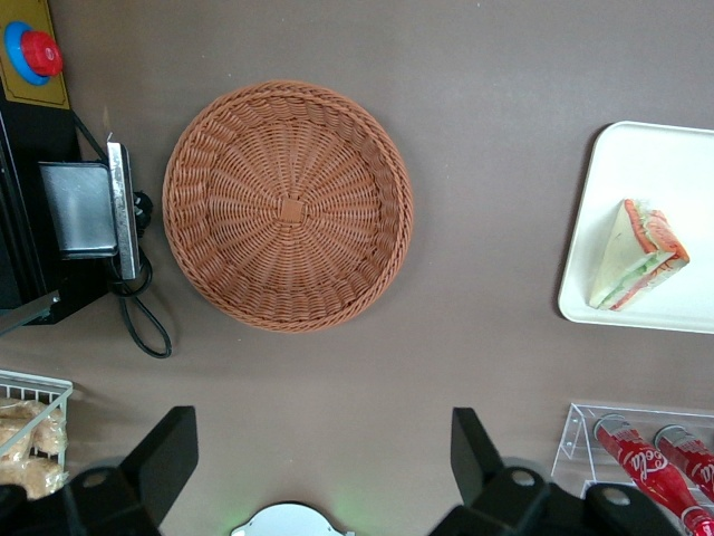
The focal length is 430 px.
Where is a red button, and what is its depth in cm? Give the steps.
Location: (40, 50)
Opposite edges: (26, 60), (56, 45)
Apparent size = √((56 - 26)² + (60 - 45)²) = 34 px
Physical size ≈ 3.4 cm
Distance from the camera = focal length · physical size / apparent size = 430 · 3.4 / 34 = 43.0 cm
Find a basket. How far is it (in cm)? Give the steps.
Location: (288, 209)
Opposite edges: (163, 206), (412, 206)
Apparent size = 412 - 163 = 249 px
Physical size ≈ 28.8 cm
Distance from the camera = focal length · physical size / apparent size = 430 · 28.8 / 249 = 49.7 cm
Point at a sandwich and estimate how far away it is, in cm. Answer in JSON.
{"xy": [643, 256], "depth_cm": 48.2}
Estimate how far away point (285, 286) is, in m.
0.57
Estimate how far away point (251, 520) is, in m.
0.67
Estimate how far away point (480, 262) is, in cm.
58.2
